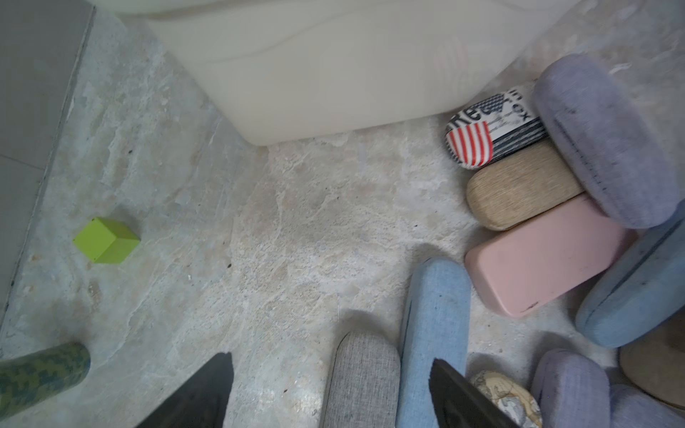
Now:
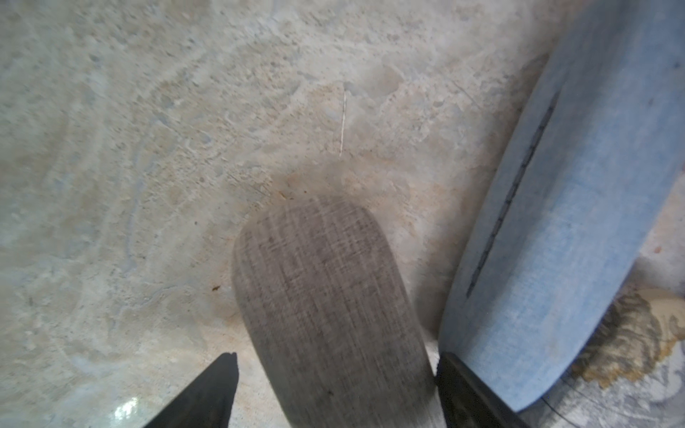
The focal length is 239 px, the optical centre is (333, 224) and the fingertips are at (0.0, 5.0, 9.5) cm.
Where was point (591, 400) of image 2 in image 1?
out of view
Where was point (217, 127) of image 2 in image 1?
[288, 316]
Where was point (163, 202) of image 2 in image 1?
[264, 350]
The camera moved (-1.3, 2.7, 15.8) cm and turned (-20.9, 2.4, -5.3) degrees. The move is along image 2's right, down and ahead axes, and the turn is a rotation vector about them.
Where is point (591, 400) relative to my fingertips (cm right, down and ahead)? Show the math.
Match in image 1: out of view, so can't triangulate
Estimated depth: about 10.3 cm
Right of the camera: about 11.2 cm
Down from the camera: about 7.1 cm
Offset = (right, down, depth) - fingertips = (11.2, 7.1, 10.3) - (0.0, 5.0, 9.5) = (11.2, 2.1, 0.8) cm
Between the fingers? no
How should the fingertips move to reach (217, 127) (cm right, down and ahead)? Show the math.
Match in image 1: (288, 316)
Lens distortion: small, but non-square pixels can throw off triangulation
Estimated depth: about 9.6 cm
Right of the camera: about -4.6 cm
Down from the camera: about -3.7 cm
Offset = (right, down, depth) - fingertips = (-4.6, -3.7, 9.6) - (0.0, 5.0, 9.5) = (-4.6, -8.7, 0.1) cm
Between the fingers? no
